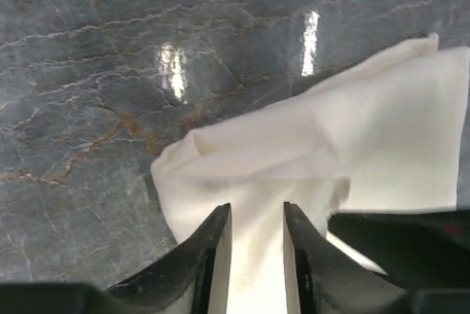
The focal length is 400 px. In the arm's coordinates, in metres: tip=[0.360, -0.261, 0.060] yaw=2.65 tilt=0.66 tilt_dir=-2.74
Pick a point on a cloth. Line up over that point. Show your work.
Cloth: pixel (368, 141)
Where the gripper would land: (229, 187)
Gap right in the picture ~ 0.078 m
Gap up in the picture ~ 0.007 m
Picture right, in the arm's axes = (cos(yaw), sin(yaw)) = (cos(2.65), sin(2.65)) = (-0.882, 0.472)
Picture up, in the arm's axes = (-sin(yaw), cos(yaw)) = (-0.472, -0.882)
Move = gap right * picture right + gap up * picture up = 0.078 * (-0.882, 0.472) + 0.007 * (-0.472, -0.882) = (-0.072, 0.031) m
New position = tip + move = (0.360, -0.261) + (-0.072, 0.031) = (0.288, -0.230) m
Length of the move = sqrt((-0.072)**2 + 0.031**2) = 0.078 m
Lined up to begin with (within 0.02 m)? 0.078 >= 0.02, so no
